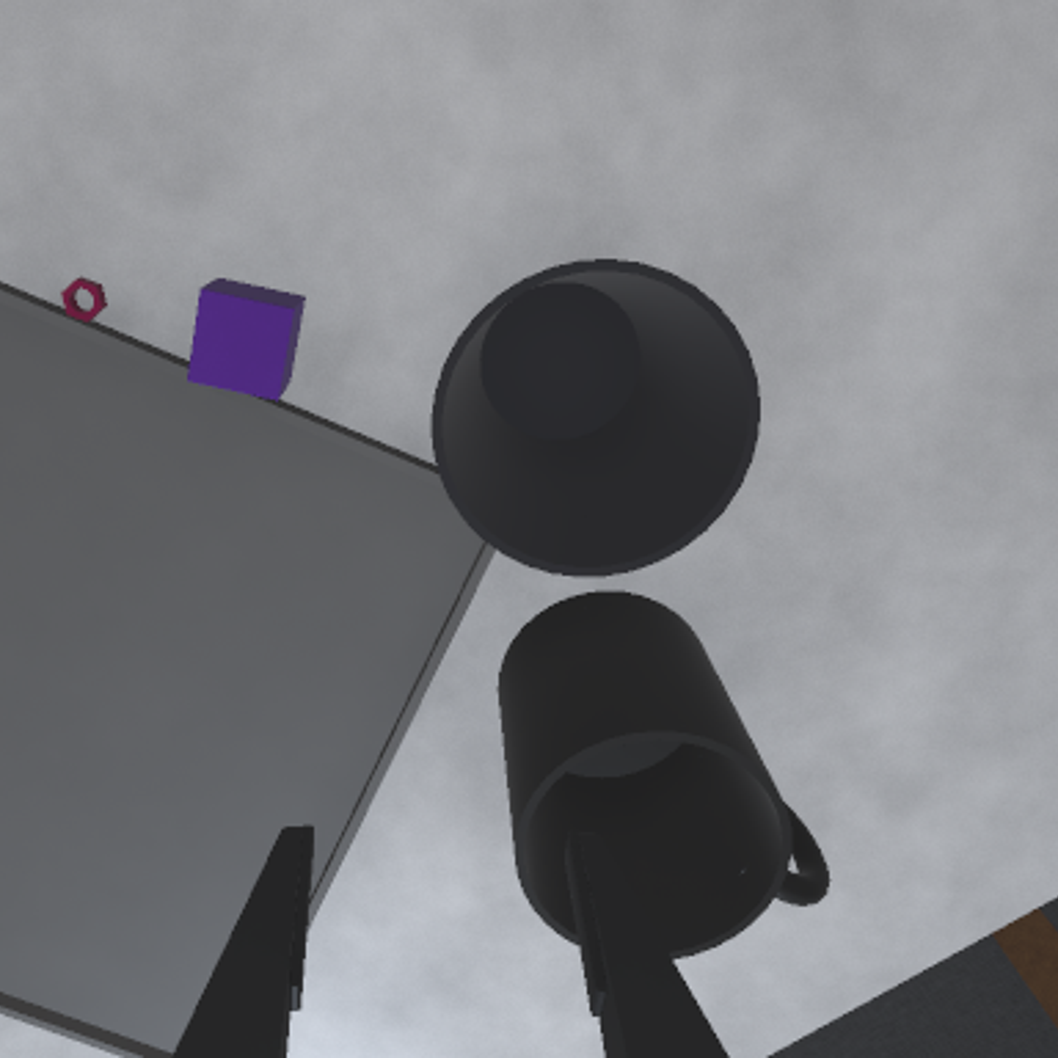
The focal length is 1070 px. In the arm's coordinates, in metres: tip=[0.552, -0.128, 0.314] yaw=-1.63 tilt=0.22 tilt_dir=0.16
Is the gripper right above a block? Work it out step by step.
Block: at (246, 337)
Spot straight below the gripper: (441, 420)
Gap right in the image ≈ -0.065 m
Gap up in the image ≈ 0.033 m
Image right, in the arm's axes = (cos(yaw), sin(yaw)) = (cos(-1.63), sin(-1.63)) = (-0.059, -0.998)
Image up, in the arm's axes = (-sin(yaw), cos(yaw)) = (0.998, -0.059)
Move = gap right · image right + gap up · image up = -0.065 · (-0.059, -0.998) + 0.033 · (0.998, -0.059) = (0.037, 0.063) m
Target = tip + move = (0.552, -0.128) + (0.037, 0.063) = (0.589, -0.065) m
Distance to move = √(0.037² + 0.063²) = 0.073 m
Lined up (within 0.02 m)? 0.073 ≥ 0.02, so no
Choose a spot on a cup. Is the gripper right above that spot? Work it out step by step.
Cup: at (596, 417)
Spot straight below the gripper: (441, 420)
Gap right in the image ≈ 0.054 m
Gap up in the image ≈ 0.005 m
Image right, in the arm's axes = (cos(yaw), sin(yaw)) = (cos(-1.63), sin(-1.63)) = (-0.059, -0.998)
Image up, in the arm's axes = (-sin(yaw), cos(yaw)) = (0.998, -0.059)
Move = gap right · image right + gap up · image up = 0.054 · (-0.059, -0.998) + 0.005 · (0.998, -0.059) = (0.002, -0.054) m
Target = tip + move = (0.552, -0.128) + (0.002, -0.054) = (0.554, -0.182) m
Distance to move = √(0.002² + (-0.054)²) = 0.054 m
Lined up (within 0.02 m)? 0.054 ≥ 0.02, so no
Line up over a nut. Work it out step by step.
Nut: at (73, 298)
Spot straight below the gripper: (441, 420)
Gap right in the image ≈ -0.131 m
Gap up in the image ≈ 0.039 m
Image right, in the arm's axes = (cos(yaw), sin(yaw)) = (cos(-1.63), sin(-1.63)) = (-0.059, -0.998)
Image up, in the arm's axes = (-sin(yaw), cos(yaw)) = (0.998, -0.059)
Move = gap right · image right + gap up · image up = -0.131 · (-0.059, -0.998) + 0.039 · (0.998, -0.059) = (0.047, 0.128) m
Target = tip + move = (0.552, -0.128) + (0.047, 0.128) = (0.599, 0.000) m
Distance to move = √(0.047² + 0.128²) = 0.136 m
Lined up before moving (within 0.02 m)? 0.136 ≥ 0.02, so no
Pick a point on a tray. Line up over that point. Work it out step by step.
Tray: at (67, 657)
Spot straight below the gripper: (441, 420)
Gap right in the image ≈ -0.143 m
Gap up in the image ≈ -0.101 m
Image right, in the arm's axes = (cos(yaw), sin(yaw)) = (cos(-1.63), sin(-1.63)) = (-0.059, -0.998)
Image up, in the arm's axes = (-sin(yaw), cos(yaw)) = (0.998, -0.059)
Move = gap right · image right + gap up · image up = -0.143 · (-0.059, -0.998) + (-0.101) · (0.998, -0.059) = (-0.092, 0.149) m
Target = tip + move = (0.552, -0.128) + (-0.092, 0.149) = (0.460, 0.021) m
Distance to move = √((-0.092)² + 0.149²) = 0.175 m
Lined up before moving (within 0.02 m)? 0.175 ≥ 0.02, so no
